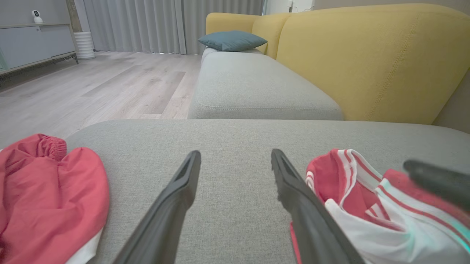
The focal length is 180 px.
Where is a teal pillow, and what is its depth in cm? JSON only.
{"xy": [235, 40], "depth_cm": 152.2}
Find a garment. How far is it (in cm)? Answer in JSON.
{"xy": [405, 227], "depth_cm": 13.0}
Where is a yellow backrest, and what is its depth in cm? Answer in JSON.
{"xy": [380, 54], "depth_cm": 54.2}
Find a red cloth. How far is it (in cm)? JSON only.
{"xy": [54, 191], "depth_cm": 19.9}
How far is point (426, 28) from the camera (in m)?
0.457
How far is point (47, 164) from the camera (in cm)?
22.6
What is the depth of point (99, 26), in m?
3.005
